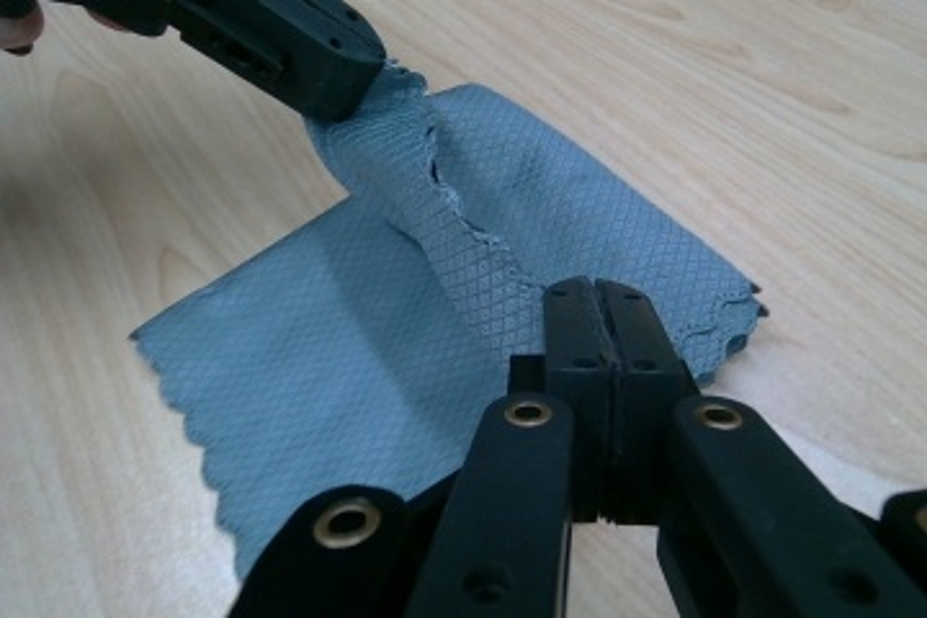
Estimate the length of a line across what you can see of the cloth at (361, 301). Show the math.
Actual size ~ 14.6 cm
Edges: (161, 387), (627, 188)
Size in pixels = sqrt((627 - 161)**2 + (387 - 188)**2) = 507 px
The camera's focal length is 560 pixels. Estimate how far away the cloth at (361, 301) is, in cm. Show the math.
Depth = focal length * actual size / size in pixels = 560 * 14.6 / 507 = 16.1 cm
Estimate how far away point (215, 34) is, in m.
0.123
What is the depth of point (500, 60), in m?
0.233
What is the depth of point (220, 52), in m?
0.125
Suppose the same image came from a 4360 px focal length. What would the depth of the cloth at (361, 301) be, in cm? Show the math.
Depth = focal length * actual size / size in pixels = 4360 * 14.6 / 507 = 125.6 cm
